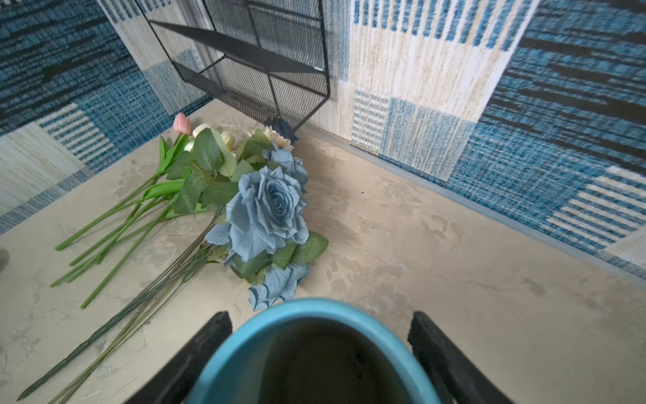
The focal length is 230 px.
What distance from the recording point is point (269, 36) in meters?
0.449

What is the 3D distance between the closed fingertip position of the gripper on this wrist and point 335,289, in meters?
0.219

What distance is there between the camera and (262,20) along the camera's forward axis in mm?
434

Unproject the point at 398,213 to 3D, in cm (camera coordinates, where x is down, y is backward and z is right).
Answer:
(2.2, -36.2, 12.5)

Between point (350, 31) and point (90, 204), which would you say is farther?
point (90, 204)

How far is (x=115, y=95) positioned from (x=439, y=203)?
0.699 meters

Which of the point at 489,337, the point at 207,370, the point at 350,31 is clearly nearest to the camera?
the point at 207,370

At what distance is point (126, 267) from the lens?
34.8 centimetres

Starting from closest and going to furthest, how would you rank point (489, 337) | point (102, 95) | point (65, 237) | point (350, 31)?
point (489, 337), point (350, 31), point (65, 237), point (102, 95)

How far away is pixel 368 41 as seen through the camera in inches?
13.37

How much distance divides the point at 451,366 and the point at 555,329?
315 mm

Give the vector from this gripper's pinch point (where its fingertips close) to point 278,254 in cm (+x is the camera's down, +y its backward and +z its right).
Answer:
(0.7, -16.1, -4.5)

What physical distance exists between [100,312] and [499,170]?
1.963 ft

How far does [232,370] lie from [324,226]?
0.955 feet

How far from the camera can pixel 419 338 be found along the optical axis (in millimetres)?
86

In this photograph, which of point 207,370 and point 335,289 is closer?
point 207,370

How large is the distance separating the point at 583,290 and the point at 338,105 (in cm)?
43.6

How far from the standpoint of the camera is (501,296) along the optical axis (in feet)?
0.927

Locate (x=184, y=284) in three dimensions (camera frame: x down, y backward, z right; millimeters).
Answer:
(114, -324, -193)

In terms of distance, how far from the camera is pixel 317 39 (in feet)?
1.256

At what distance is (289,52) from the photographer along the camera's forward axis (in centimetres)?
44.1

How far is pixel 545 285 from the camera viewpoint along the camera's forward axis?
28.6 centimetres

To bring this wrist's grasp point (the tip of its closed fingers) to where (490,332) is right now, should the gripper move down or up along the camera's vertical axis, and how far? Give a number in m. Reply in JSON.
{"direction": "down", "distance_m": 0.094}

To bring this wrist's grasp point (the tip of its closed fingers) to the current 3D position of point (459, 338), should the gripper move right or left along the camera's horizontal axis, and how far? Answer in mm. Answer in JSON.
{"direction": "right", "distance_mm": 163}

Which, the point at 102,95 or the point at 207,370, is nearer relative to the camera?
the point at 207,370

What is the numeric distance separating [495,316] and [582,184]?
19.1 centimetres

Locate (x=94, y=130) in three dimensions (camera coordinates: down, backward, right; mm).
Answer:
(-143, -501, -498)
